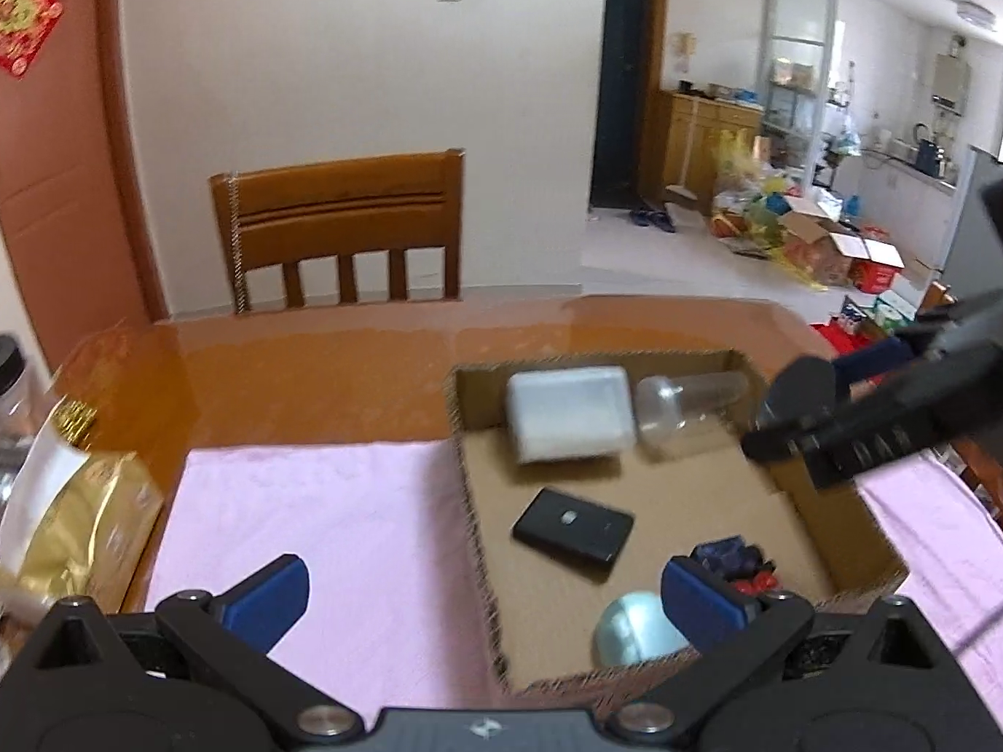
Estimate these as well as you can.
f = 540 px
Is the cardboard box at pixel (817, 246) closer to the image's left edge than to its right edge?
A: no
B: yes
A: no
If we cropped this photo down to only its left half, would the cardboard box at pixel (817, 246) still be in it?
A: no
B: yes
A: no
